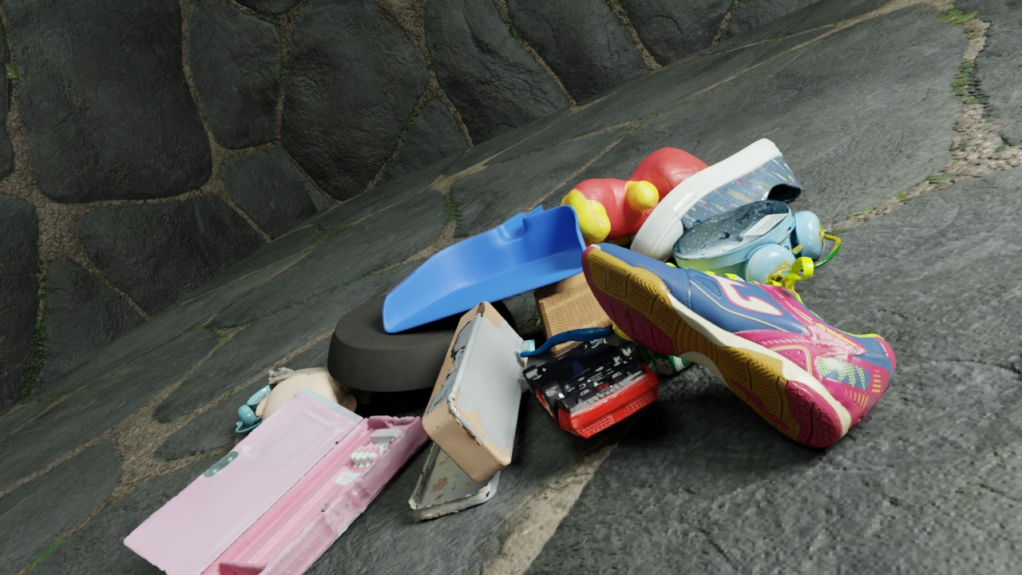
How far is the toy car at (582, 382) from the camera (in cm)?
61.6
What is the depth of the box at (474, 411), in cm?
65.5
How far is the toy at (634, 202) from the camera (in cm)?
93.2
